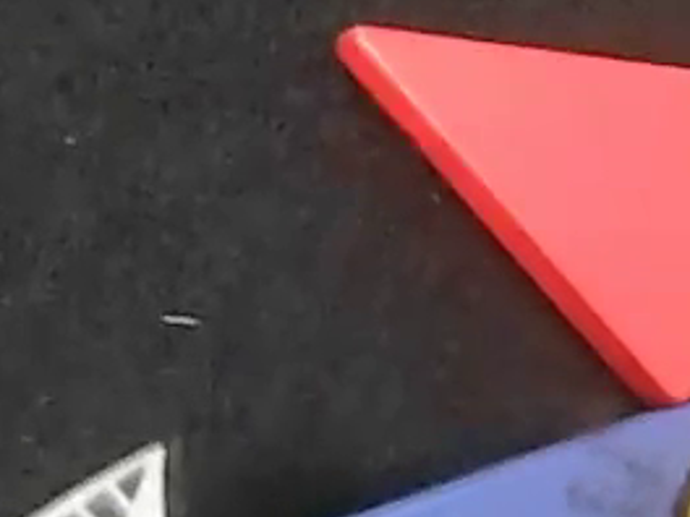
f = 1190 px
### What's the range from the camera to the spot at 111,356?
153 millimeters.

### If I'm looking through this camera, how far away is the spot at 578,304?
The depth is 167 millimeters.

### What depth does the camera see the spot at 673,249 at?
Around 170 millimeters.

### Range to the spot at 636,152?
171 millimeters from the camera.

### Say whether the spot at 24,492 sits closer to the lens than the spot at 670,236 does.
Yes

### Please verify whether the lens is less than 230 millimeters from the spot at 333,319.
Yes

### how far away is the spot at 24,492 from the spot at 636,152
Roughly 95 millimeters.

